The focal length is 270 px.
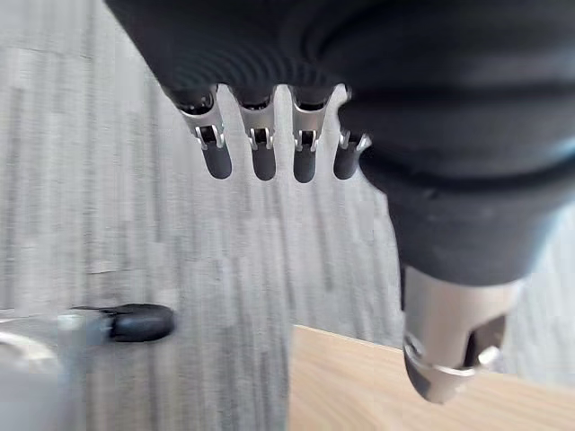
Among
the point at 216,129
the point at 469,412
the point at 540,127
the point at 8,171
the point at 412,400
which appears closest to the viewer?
the point at 540,127

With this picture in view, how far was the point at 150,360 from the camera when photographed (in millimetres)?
526

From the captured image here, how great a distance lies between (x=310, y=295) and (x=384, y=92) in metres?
0.70

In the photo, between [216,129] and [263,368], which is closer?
[216,129]

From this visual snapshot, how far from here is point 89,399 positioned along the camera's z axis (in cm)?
47.2

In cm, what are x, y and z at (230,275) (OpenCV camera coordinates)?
(-15.0, 12.0, 62.7)

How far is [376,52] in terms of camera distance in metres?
0.04

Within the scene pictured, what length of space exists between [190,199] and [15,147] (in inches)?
12.36

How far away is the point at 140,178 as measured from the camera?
0.58 m

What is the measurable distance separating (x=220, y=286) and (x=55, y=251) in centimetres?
30.6

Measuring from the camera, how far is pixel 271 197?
0.72 metres

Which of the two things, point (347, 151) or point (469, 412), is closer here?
point (347, 151)

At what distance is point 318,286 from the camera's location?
729mm

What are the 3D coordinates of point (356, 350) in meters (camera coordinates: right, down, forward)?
(0.092, 0.192, 0.411)

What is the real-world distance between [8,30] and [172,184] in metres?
0.43

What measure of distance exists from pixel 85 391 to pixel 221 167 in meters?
0.56

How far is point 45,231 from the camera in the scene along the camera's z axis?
49.2cm

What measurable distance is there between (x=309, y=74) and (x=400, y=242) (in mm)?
47

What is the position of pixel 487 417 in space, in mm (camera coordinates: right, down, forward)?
(172, 174, 243)

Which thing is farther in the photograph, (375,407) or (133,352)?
(133,352)

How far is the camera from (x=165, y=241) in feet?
1.90

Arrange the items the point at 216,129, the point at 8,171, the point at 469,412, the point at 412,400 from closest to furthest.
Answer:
the point at 216,129 < the point at 469,412 < the point at 412,400 < the point at 8,171

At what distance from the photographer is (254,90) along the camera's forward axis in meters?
0.10
